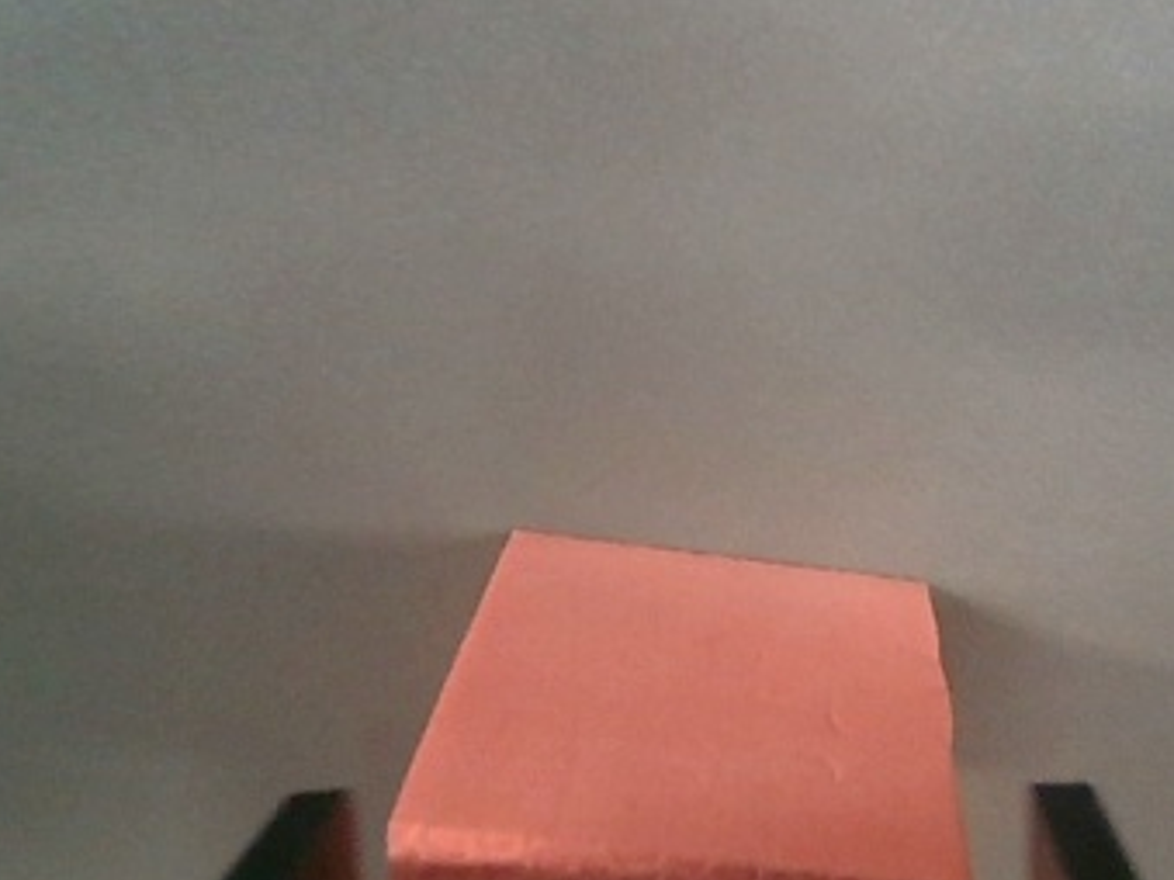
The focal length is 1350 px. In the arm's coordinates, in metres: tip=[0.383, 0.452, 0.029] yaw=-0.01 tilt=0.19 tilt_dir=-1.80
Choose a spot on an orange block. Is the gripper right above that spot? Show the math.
Orange block: at (680, 829)
Going straight down, the gripper lands at: (695, 819)
Gap right in the image ≈ 0.002 m
Gap up in the image ≈ 0.020 m
Image right, in the arm's axes = (cos(yaw), sin(yaw)) = (cos(-0.01), sin(-0.01)) = (1.000, -0.010)
Image up, in the arm's axes = (-sin(yaw), cos(yaw)) = (0.010, 1.000)
Move = gap right × image right + gap up × image up = 0.002 × (1.000, -0.010) + 0.020 × (0.010, 1.000) = (0.002, 0.020) m
New position = tip + move = (0.383, 0.452) + (0.002, 0.020) = (0.385, 0.472) m
Distance to move = √(0.002² + 0.020²) = 0.02010 m
Lined up (within 0.02 m)? 0.02010 ≥ 0.02, so no
